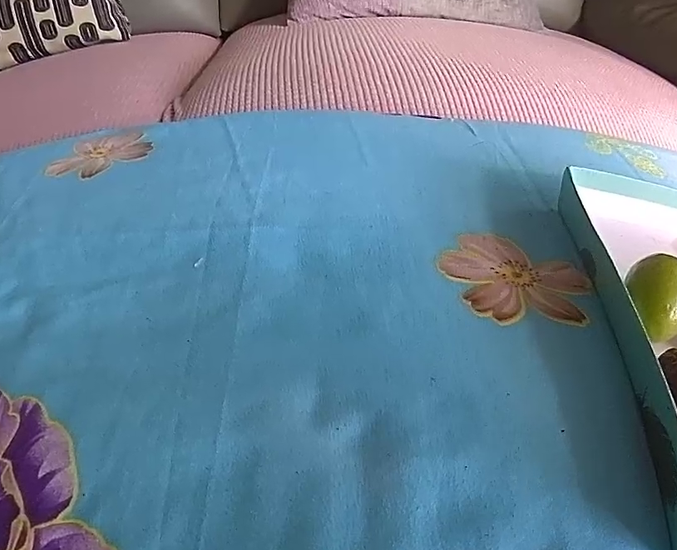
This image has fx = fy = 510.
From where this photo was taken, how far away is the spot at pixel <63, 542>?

About 13.8 centimeters.

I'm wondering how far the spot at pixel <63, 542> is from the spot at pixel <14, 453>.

It's about 4.9 centimeters.

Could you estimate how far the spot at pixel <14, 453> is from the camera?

Looks like 16.3 centimeters.

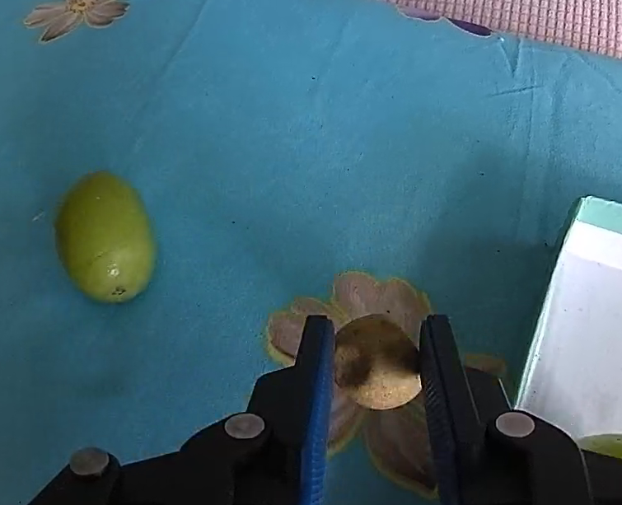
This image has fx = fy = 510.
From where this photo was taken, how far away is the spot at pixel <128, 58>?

About 26.3 centimeters.

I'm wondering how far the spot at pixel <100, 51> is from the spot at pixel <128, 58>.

It's about 2.6 centimeters.

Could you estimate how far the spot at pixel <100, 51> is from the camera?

Looks like 27.0 centimeters.

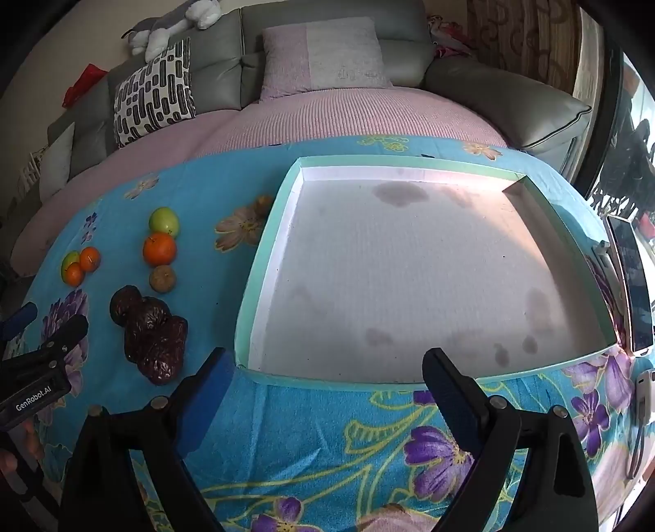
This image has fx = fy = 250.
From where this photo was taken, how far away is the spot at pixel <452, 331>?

About 14.9 centimeters.

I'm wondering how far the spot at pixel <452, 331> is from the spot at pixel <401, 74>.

It's about 94.4 centimeters.

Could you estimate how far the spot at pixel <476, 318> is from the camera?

Looks like 14.9 centimeters.

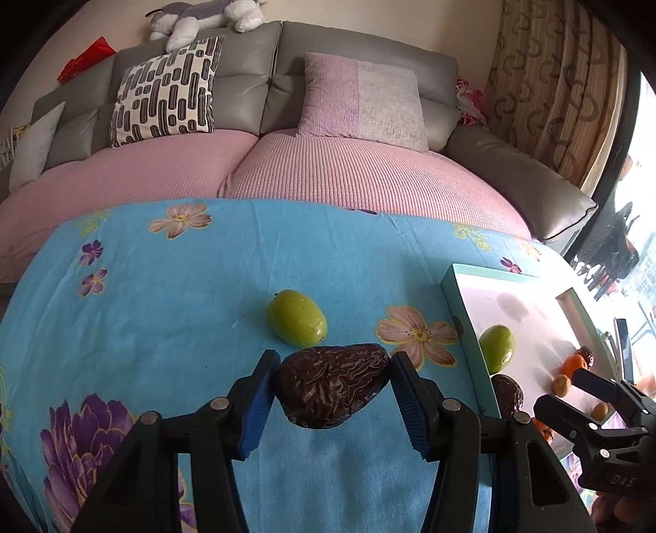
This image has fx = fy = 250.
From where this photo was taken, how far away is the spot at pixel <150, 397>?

About 13.9 centimeters.

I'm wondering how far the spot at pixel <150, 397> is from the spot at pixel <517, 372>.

It's about 33.6 centimeters.

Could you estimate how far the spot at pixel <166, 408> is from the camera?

Looks like 13.7 centimeters.

